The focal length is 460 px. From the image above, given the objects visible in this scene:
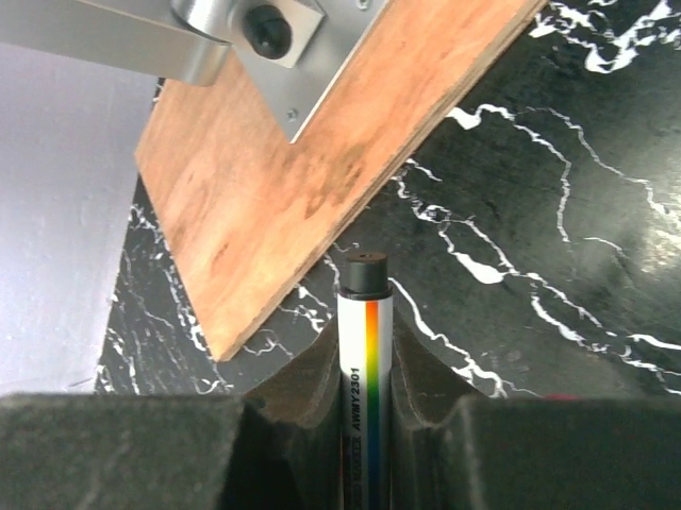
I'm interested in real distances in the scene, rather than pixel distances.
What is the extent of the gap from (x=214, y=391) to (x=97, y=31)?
0.274 metres

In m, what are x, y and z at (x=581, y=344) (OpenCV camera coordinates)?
(0.098, 0.037, 0.180)

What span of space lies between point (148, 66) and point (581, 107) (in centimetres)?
20.1

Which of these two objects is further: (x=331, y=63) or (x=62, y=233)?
(x=62, y=233)

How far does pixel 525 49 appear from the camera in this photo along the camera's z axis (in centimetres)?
19.2

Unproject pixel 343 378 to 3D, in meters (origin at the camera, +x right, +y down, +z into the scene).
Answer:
(0.001, 0.026, 0.096)

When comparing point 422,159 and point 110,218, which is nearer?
point 422,159

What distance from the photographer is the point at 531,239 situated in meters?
0.193

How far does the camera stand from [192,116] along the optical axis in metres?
0.365

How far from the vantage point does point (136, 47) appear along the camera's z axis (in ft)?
0.731

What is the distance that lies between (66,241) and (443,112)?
1.375 feet

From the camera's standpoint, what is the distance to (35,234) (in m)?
0.460

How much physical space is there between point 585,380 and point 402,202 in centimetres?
12.1

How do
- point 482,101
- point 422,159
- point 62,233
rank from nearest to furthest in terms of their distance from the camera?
1. point 482,101
2. point 422,159
3. point 62,233

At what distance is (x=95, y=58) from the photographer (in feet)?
0.714

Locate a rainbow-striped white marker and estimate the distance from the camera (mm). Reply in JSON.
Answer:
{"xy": [365, 309], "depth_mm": 98}

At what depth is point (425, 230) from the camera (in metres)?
0.232

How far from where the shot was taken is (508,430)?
0.033 metres
